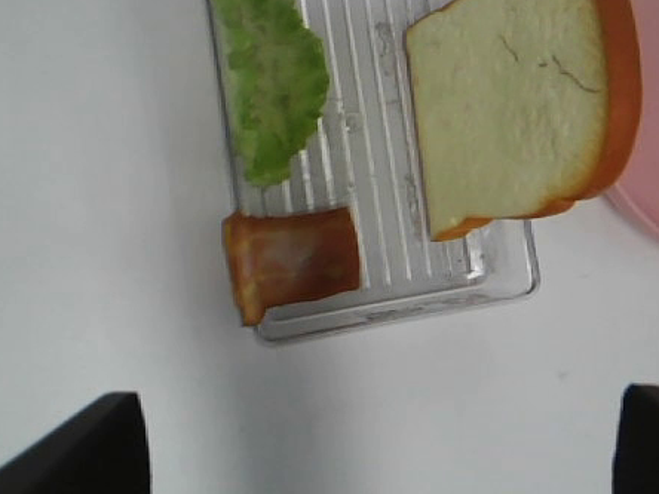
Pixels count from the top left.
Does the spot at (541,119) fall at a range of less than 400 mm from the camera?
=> Yes
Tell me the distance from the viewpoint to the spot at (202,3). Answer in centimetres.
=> Estimated at 36.6 cm.
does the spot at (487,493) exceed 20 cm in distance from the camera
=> Yes
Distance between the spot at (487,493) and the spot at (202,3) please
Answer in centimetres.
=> Roughly 28.4 cm in a straight line.
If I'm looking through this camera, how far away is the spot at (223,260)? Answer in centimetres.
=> About 35.8 cm.
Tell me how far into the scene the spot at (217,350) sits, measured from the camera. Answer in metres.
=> 0.355 m.
